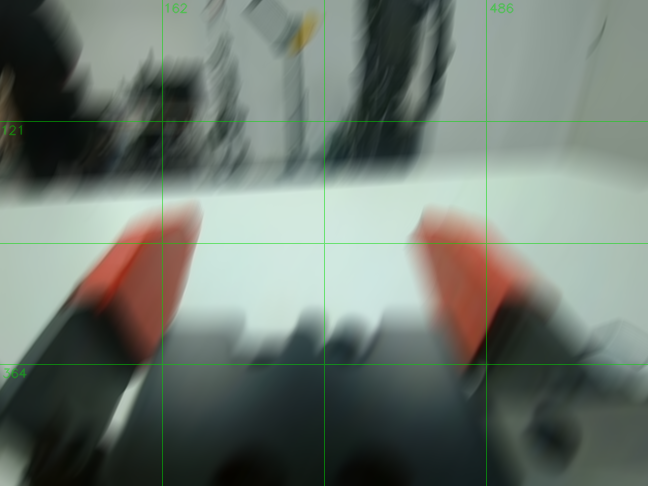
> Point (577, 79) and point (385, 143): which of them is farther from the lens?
It would be point (577, 79).
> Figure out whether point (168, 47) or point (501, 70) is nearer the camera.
I'd say point (501, 70).
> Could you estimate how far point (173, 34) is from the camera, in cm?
About 279 centimeters.
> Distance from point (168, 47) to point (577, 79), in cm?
About 349 centimeters, straight-line.
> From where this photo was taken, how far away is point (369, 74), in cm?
Point (369, 74) sits about 160 centimeters away.
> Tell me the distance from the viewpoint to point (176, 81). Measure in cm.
Point (176, 81) sits about 280 centimeters away.
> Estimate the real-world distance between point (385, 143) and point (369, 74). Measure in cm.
Just about 34 centimeters.
